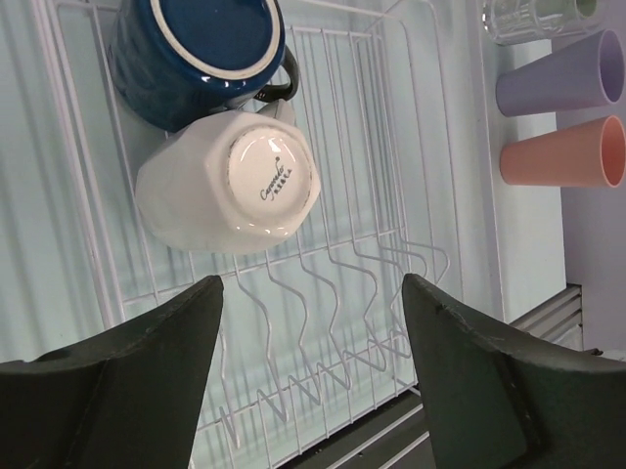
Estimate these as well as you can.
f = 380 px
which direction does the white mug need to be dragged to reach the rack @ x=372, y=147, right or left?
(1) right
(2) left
(1)
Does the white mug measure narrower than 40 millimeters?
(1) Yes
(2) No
(2)
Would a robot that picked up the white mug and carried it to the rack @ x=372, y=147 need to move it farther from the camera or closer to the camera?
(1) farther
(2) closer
(1)
